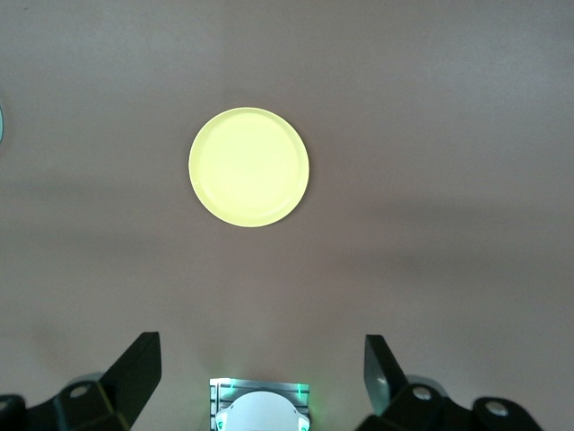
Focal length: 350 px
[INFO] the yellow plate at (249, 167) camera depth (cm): 54.8
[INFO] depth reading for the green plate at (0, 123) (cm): 53.4
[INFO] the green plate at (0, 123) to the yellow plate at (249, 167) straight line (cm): 39.2
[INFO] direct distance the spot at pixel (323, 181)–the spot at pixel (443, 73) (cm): 23.6
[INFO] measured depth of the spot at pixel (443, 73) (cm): 50.5
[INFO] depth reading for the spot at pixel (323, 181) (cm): 55.6
